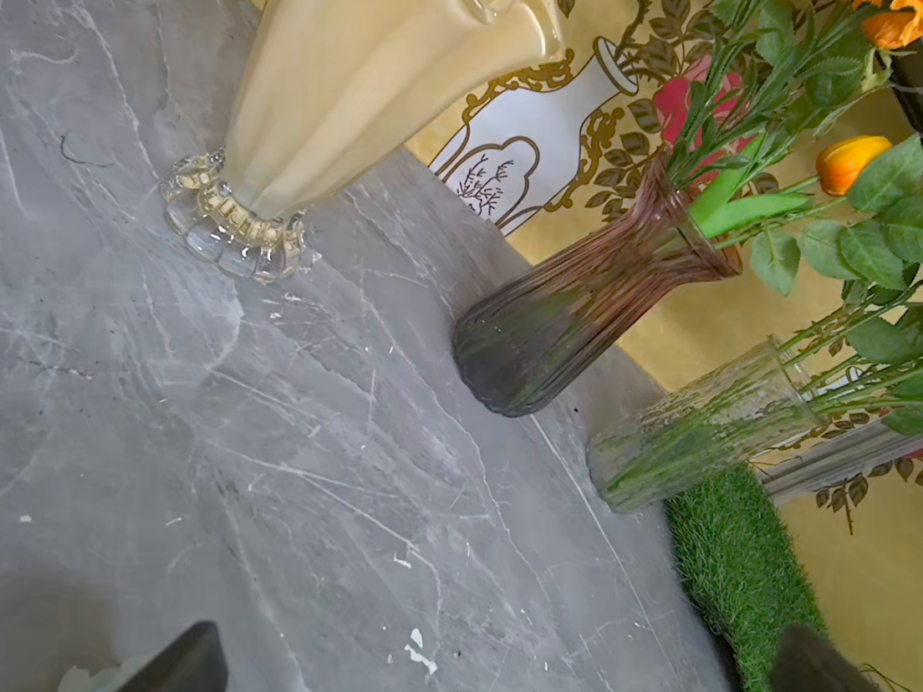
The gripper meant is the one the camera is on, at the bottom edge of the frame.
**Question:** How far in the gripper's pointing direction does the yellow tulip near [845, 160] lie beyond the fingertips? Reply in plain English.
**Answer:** To be level with the yellow tulip near [845, 160], the gripper must still advance 0.319 m.

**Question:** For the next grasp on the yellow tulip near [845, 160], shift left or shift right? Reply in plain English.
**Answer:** With respect to the fingers, the yellow tulip near [845, 160] is located on the right.

